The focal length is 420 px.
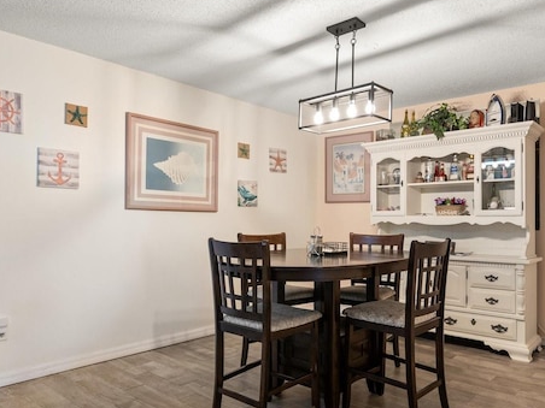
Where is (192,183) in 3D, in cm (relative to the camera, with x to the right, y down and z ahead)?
(-72, -18, 384)

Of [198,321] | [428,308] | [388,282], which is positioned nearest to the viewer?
[428,308]

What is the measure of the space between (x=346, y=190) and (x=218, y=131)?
5.43 feet

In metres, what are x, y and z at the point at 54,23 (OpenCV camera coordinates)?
(-1.35, -1.12, 2.73)

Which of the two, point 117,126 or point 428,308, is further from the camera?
point 117,126

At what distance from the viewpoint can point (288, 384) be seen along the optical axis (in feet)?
6.73

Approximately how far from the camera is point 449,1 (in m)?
2.30

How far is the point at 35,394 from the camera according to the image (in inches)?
103

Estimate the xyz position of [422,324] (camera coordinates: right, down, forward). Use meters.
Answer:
(0.77, 0.62, 2.09)

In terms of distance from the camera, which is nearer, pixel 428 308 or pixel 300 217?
pixel 428 308

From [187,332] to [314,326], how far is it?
1924mm

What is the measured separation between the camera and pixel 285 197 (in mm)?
4696

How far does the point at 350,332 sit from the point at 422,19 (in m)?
1.90

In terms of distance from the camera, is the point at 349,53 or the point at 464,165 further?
the point at 464,165

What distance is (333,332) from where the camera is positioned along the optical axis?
7.34 ft

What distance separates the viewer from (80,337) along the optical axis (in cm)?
311

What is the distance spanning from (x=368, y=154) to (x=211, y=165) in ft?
5.84

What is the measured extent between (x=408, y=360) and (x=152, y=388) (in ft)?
5.35

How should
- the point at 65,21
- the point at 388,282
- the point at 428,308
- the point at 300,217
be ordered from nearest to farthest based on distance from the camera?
the point at 428,308 → the point at 65,21 → the point at 388,282 → the point at 300,217

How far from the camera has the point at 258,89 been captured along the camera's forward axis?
3.93 meters

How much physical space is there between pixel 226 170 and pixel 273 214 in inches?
30.3

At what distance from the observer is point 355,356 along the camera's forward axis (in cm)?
239

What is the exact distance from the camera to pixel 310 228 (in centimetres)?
501
